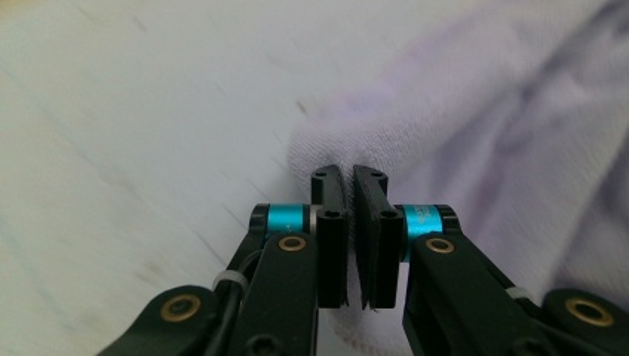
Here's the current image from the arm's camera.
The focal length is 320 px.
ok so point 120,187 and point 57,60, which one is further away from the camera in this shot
Point 57,60
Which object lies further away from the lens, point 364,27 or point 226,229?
Point 364,27
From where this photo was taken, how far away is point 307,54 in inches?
10.5 in
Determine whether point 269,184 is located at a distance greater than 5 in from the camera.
Yes
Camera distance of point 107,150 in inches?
8.9 in
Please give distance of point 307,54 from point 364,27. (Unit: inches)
2.3 in
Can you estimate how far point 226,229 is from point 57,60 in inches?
9.4 in
